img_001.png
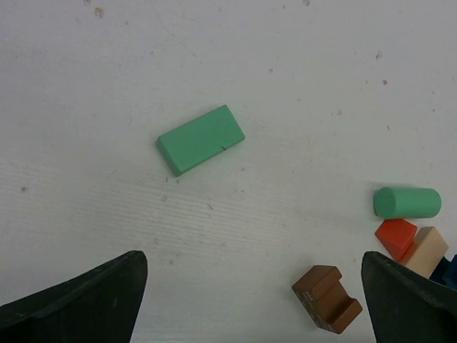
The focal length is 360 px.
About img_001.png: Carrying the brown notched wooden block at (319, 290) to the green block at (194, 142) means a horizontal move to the left in the frame.
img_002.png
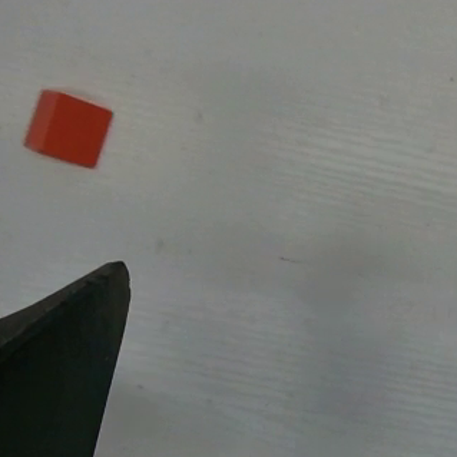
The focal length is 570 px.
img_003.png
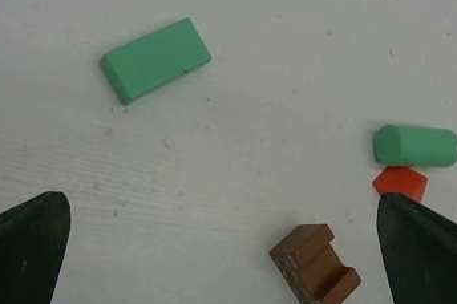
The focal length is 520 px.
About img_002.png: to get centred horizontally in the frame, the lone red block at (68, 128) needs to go right.
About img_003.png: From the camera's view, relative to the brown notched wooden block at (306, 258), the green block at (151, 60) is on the left.
